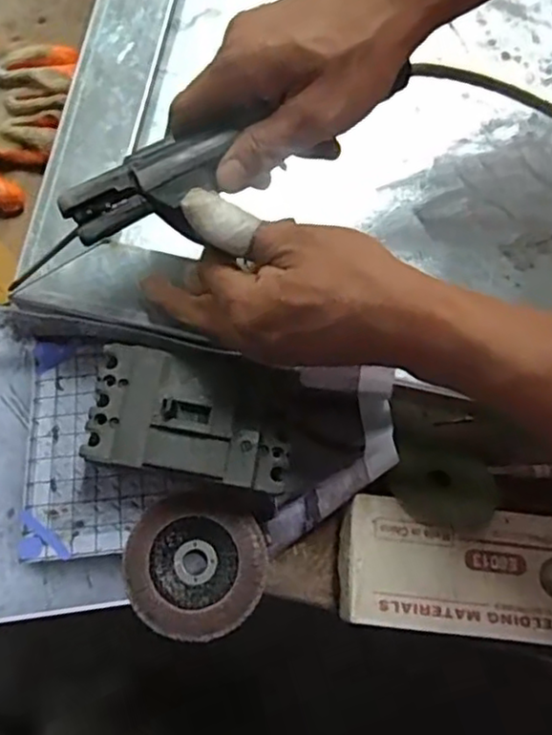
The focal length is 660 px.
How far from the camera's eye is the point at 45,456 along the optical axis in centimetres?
44.0

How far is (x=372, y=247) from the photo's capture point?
33.7cm

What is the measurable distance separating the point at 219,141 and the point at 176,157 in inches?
0.96

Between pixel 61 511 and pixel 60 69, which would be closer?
pixel 61 511

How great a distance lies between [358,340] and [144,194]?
0.134m

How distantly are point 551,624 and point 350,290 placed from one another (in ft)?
0.857

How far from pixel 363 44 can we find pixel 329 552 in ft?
1.014

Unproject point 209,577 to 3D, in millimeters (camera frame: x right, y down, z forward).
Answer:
(-44, 138, 430)

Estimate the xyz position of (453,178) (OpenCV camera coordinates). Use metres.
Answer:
(0.136, -0.145, 0.526)

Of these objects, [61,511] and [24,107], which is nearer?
[61,511]

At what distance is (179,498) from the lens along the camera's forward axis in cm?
44.2

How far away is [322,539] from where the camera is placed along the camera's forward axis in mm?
455

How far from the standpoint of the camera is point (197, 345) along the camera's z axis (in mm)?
419

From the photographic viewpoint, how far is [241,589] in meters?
0.423

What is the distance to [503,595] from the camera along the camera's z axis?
428mm

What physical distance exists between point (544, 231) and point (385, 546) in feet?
0.919

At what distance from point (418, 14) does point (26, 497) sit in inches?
14.24

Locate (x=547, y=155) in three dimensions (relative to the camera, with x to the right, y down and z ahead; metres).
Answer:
(0.214, -0.167, 0.541)

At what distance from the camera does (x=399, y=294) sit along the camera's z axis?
12.82 inches

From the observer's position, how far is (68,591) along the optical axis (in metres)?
0.418

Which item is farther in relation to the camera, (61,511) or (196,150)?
(61,511)

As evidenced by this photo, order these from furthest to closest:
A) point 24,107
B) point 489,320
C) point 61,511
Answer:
point 24,107
point 61,511
point 489,320

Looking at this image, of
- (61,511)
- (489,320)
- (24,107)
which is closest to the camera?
(489,320)
